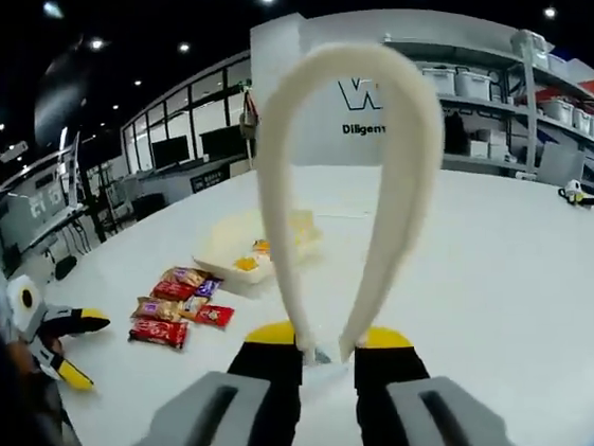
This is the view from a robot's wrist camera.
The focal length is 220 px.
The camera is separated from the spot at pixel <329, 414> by 4.7 inches.
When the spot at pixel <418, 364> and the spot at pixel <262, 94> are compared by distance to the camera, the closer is the spot at pixel <418, 364>.
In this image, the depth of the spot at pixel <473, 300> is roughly 7.4 inches.
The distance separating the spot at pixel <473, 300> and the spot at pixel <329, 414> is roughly 7.9 inches.
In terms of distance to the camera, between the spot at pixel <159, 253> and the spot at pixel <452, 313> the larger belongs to the spot at pixel <159, 253>.
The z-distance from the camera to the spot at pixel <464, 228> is 13.5 inches.
